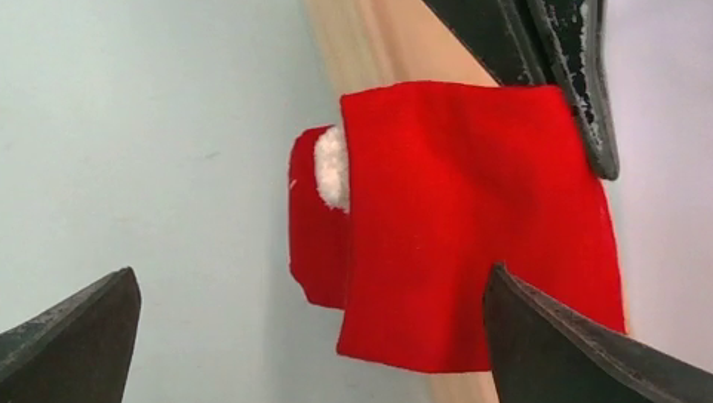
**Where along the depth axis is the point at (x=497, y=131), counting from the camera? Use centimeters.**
around 16.1 centimeters

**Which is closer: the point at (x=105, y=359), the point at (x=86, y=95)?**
the point at (x=105, y=359)

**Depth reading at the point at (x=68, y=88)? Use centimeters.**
around 34.9 centimeters

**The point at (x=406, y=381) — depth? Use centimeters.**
around 48.5 centimeters

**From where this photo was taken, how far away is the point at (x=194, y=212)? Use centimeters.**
around 38.8 centimeters

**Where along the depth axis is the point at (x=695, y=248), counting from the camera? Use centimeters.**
around 68.6 centimeters

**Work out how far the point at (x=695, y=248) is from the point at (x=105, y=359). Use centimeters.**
around 69.2 centimeters

